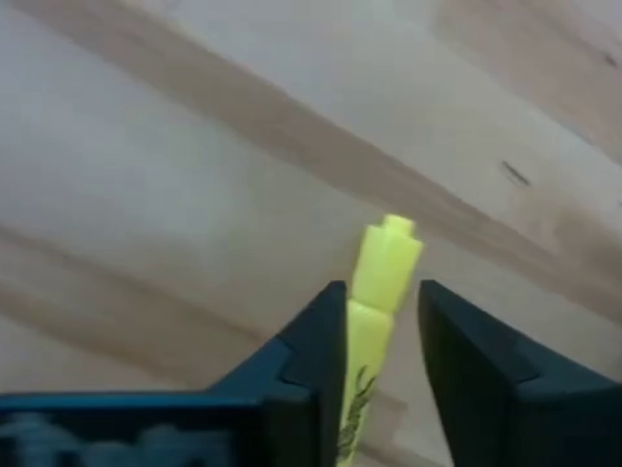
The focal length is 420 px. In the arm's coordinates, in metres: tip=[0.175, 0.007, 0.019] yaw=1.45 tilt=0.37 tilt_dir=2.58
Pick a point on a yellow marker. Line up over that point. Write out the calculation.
Yellow marker: at (377, 280)
Going straight down, the gripper lands at: (368, 285)
Gap right in the image ≈ 0.003 m
Gap up in the image ≈ 0.001 m
Image right, in the arm's axes = (cos(yaw), sin(yaw)) = (cos(1.45), sin(1.45)) = (0.121, 0.993)
Image up, in the arm's axes = (-sin(yaw), cos(yaw)) = (-0.993, 0.121)
Move = gap right * image right + gap up * image up = 0.003 * (0.121, 0.993) + 0.001 * (-0.993, 0.121) = (-0.001, 0.003) m
New position = tip + move = (0.175, 0.007) + (-0.001, 0.003) = (0.174, 0.010) m
Length of the move = sqrt((-0.001)^2 + 0.003^2) = 0.003 m
Lined up before the move (within 0.02 m)? 0.003 < 0.02, so yes
